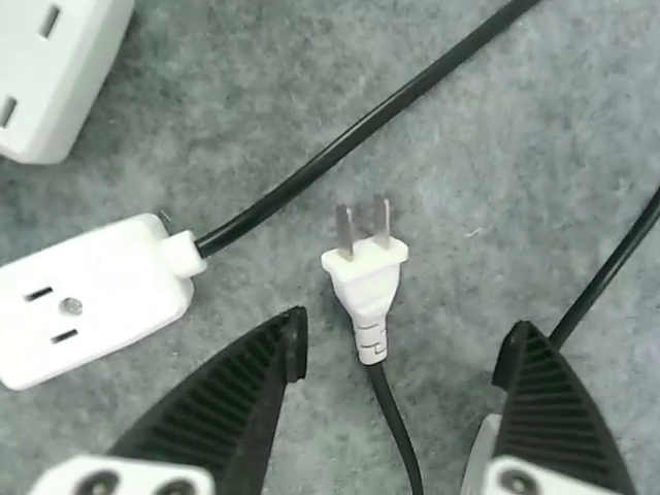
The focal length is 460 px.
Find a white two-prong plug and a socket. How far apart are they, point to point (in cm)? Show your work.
White two-prong plug: pixel (363, 267), depth ~ 13.4 cm
Socket: pixel (60, 43), depth ~ 10.4 cm
Gap in the image plane ~ 8.6 cm
Depth gap = 13.4 - 10.4 = 3.0 cm
Straight-line distance = sqrt(gap in the image plane**2 + depth gap**2) = sqrt(8.6**2 + 3.0**2) = 9.1 cm
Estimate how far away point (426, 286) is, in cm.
15.1
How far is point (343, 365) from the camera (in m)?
0.152
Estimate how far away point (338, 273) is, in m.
0.134
